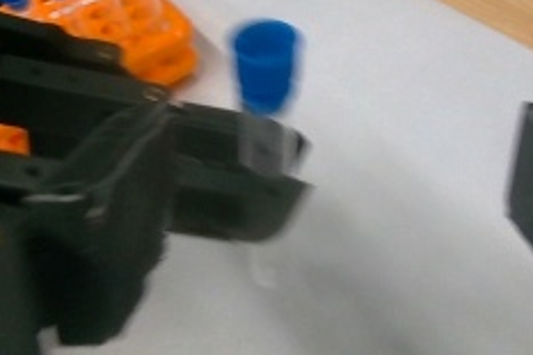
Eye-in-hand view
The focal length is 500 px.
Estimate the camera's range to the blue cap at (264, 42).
Somewhere near 114 millimeters.
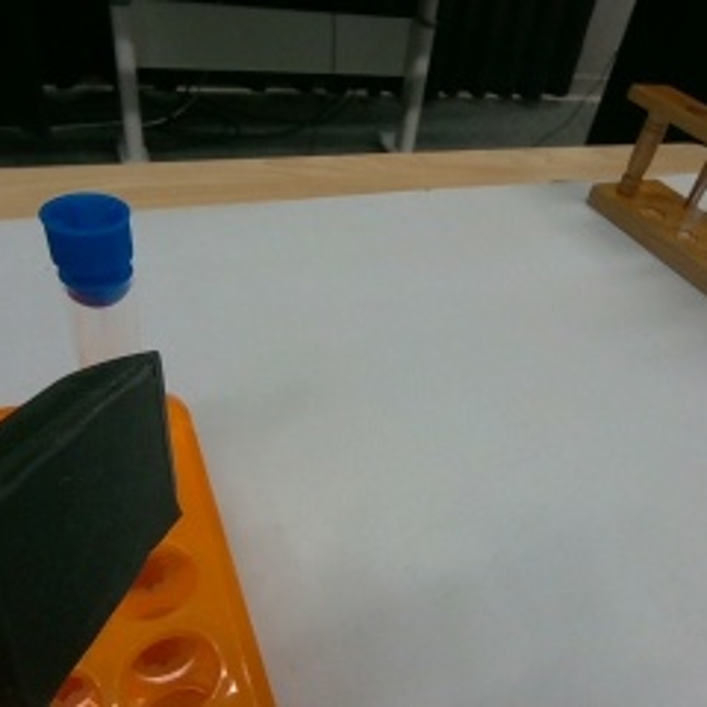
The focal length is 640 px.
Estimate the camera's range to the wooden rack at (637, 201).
Somewhere near 444 millimeters.
